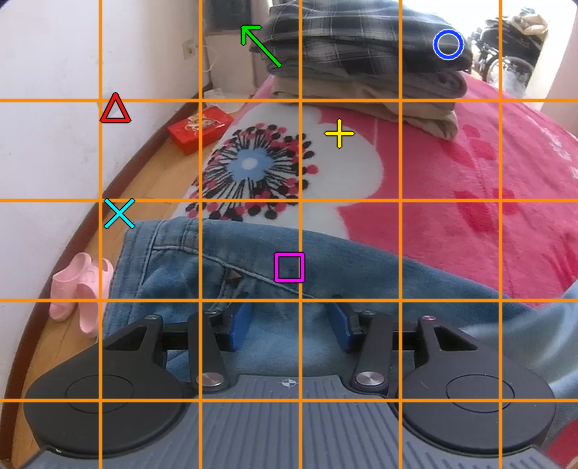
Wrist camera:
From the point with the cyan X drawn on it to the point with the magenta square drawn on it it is 91.8 centimeters.
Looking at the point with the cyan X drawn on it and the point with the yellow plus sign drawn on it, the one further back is the point with the cyan X drawn on it.
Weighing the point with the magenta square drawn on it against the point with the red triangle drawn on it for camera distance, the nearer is the point with the magenta square drawn on it.
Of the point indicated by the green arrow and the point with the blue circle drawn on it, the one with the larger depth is the point indicated by the green arrow.
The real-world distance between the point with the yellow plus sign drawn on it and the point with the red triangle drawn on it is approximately 88.4 centimeters.
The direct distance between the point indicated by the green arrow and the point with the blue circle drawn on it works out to 116.2 centimeters.
